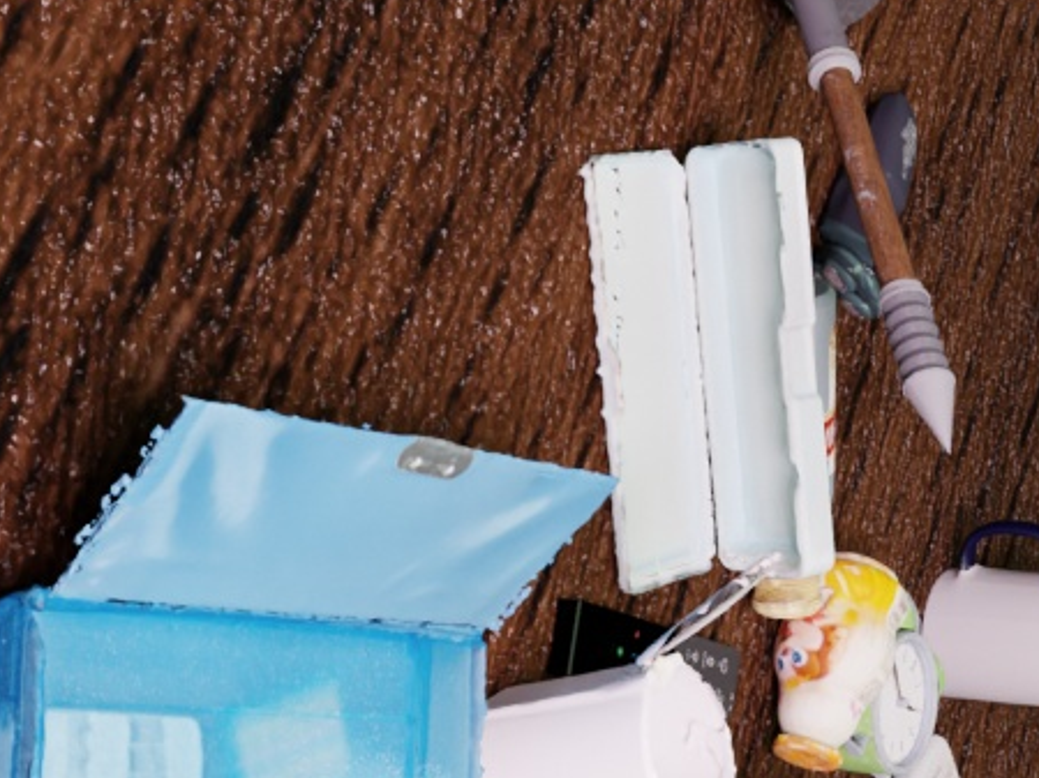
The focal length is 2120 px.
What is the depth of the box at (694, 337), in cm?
95.5
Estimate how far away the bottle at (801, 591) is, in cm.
103.4
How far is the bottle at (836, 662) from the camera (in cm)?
108.9
